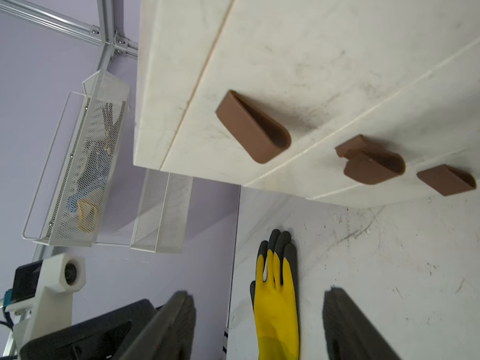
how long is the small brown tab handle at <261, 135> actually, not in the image About 35 millimeters, I think.
